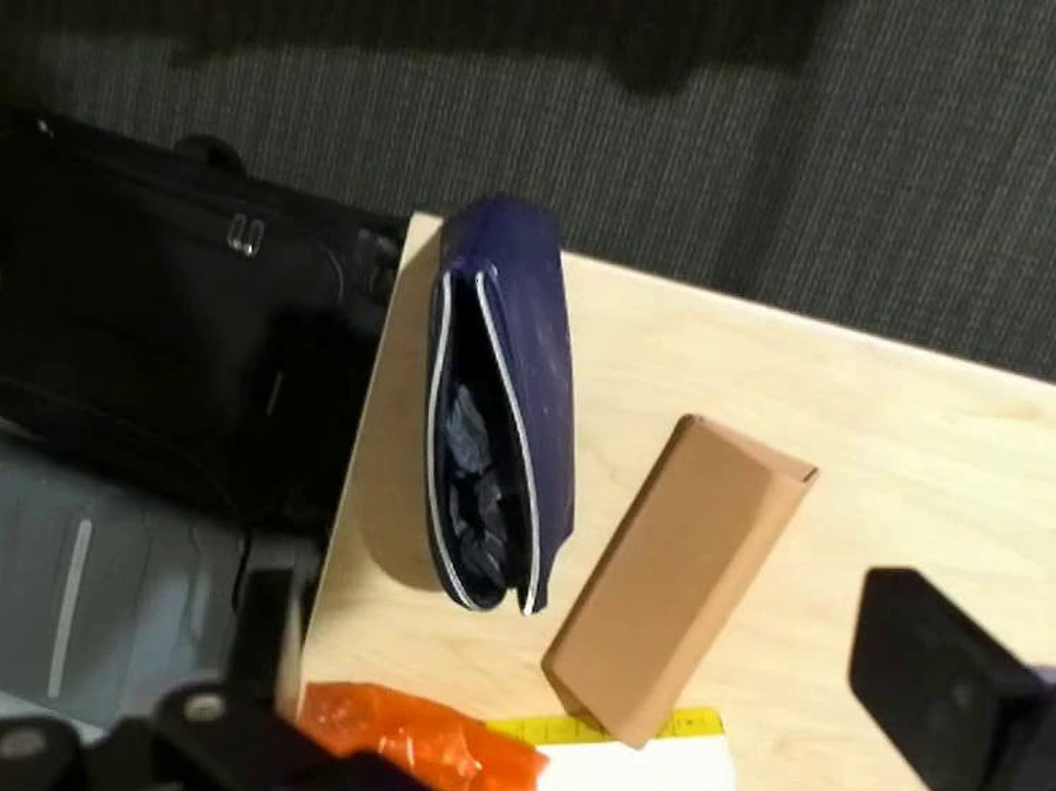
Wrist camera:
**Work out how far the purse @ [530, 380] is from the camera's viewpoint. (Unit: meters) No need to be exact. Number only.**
0.44

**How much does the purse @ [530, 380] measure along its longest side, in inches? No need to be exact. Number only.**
7

